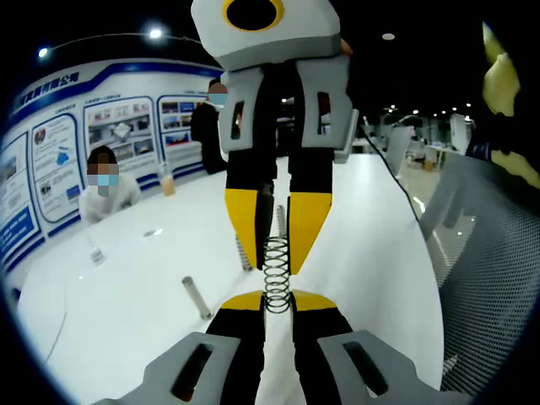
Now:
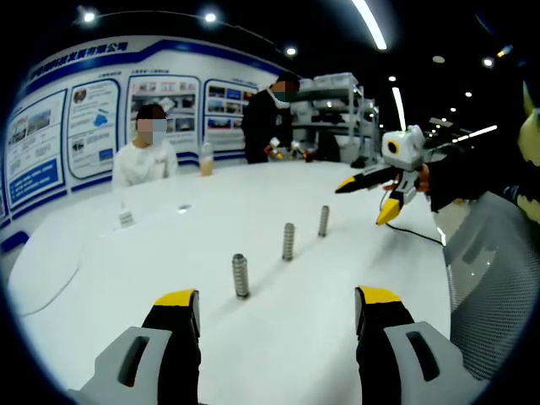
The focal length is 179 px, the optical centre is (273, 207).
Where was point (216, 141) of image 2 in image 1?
[176, 157]
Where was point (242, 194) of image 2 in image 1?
[203, 208]
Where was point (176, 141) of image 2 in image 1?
[138, 164]
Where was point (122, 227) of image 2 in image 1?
[96, 265]
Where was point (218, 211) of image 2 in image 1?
[179, 231]
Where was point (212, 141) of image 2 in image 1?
[172, 158]
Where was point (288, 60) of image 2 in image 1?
hidden
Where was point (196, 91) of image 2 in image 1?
[149, 111]
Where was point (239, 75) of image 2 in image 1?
[190, 86]
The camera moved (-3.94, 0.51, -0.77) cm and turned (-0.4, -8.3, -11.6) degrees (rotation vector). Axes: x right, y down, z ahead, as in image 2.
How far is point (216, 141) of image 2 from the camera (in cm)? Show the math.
In image 1: (176, 157)
Lens distortion: too large to triangulate
Depth by eye ≈ 218.7 cm
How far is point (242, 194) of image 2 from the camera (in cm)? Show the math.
In image 1: (203, 208)
Lens distortion: small
With the camera's turn undone = (203, 208) rotated by (0.4, 8.3, 11.6) degrees = (233, 196)
Disparity in x = 233 - 242 = -9 px, too small to triangulate
Depth by eye ≈ 56.7 cm
